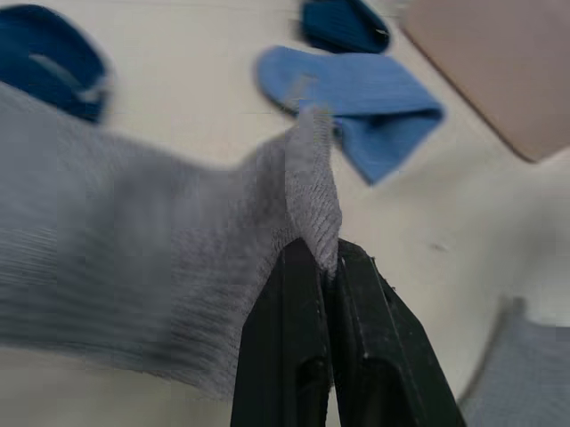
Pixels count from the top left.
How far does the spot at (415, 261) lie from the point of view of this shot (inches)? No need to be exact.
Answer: About 8 inches.
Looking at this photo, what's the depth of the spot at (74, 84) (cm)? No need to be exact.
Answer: About 16 centimeters.
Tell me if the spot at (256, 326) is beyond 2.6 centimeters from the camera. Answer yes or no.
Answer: Yes.
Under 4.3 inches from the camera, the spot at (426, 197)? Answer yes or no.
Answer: No.
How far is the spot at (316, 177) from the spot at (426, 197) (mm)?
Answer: About 162 millimeters.
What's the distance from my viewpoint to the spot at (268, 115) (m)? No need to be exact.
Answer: About 0.21 meters.
